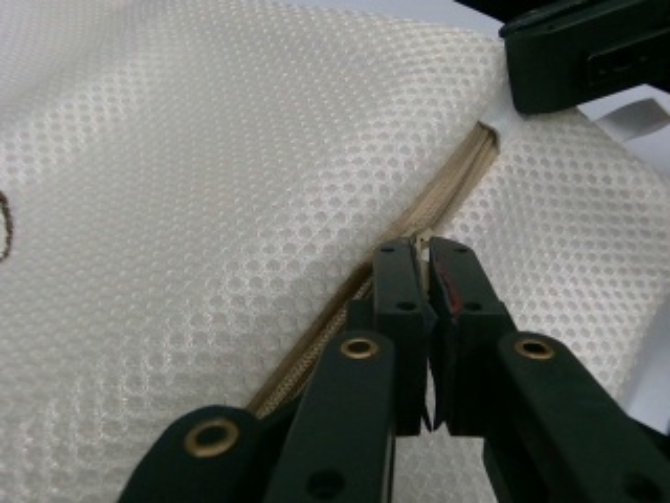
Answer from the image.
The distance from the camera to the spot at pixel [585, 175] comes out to 13.6 cm.
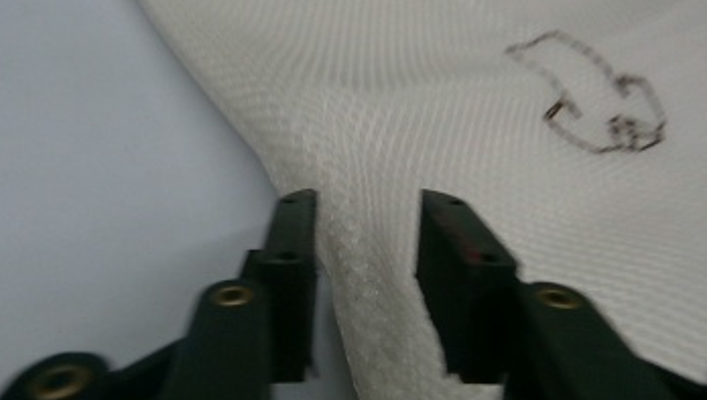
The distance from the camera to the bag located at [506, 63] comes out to 19.3 cm.
